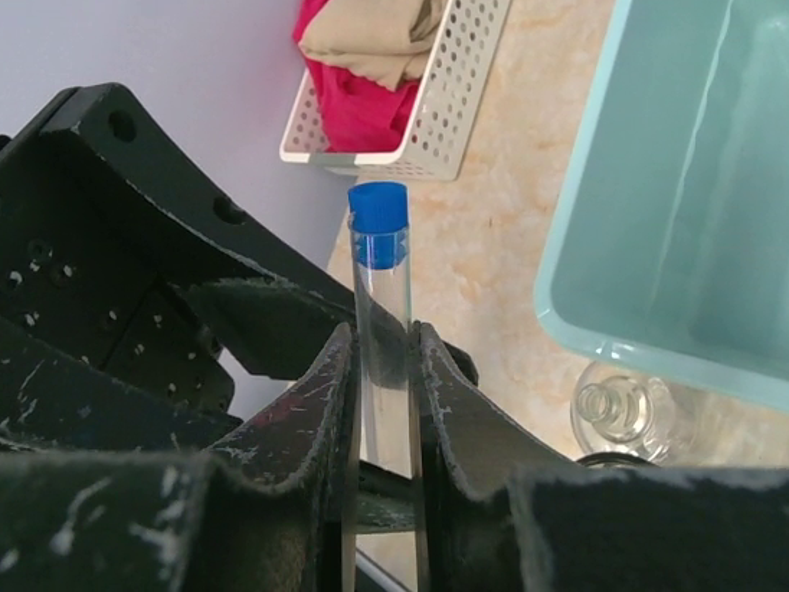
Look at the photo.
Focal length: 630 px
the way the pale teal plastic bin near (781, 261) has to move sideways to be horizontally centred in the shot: left.
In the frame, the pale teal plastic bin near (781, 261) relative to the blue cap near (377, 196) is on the right.
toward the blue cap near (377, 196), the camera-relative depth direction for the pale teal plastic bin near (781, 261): closer
